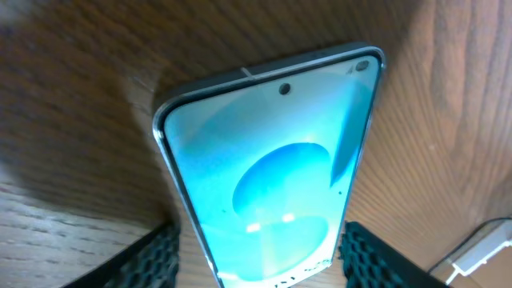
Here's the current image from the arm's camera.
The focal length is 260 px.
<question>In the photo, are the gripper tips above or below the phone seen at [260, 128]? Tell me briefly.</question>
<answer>The gripper tips appear below the phone seen at [260, 128] in the photo.</answer>
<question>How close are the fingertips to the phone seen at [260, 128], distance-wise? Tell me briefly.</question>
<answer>Right now, the phone seen at [260, 128] is 4.3 centimeters from the gripper tips.</answer>
